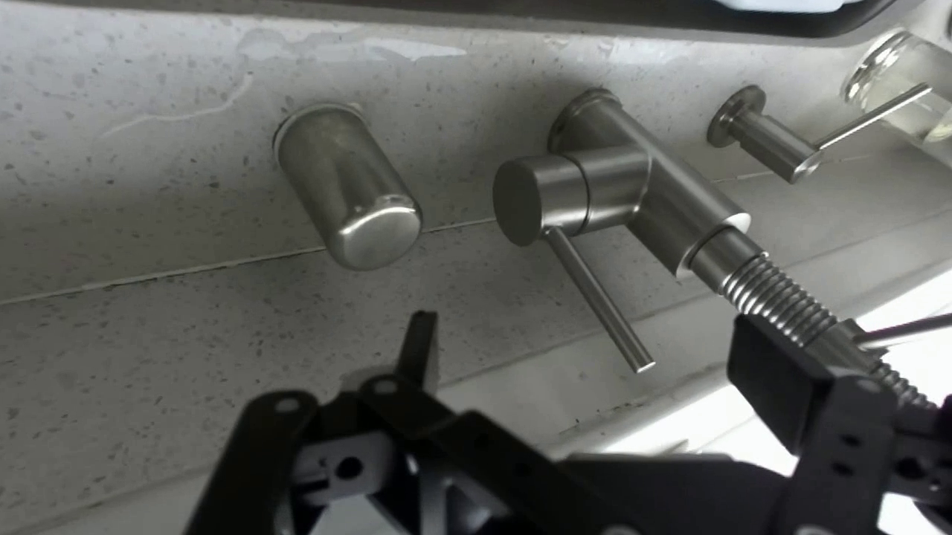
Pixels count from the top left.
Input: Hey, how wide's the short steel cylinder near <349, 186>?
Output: 4.0 centimeters
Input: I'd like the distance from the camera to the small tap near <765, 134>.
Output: 40.1 centimeters
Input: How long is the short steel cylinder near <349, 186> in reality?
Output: 7.7 centimeters
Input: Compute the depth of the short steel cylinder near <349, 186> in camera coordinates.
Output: 21.5 centimeters
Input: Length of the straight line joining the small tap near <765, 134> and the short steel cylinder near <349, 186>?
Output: 32.7 centimeters
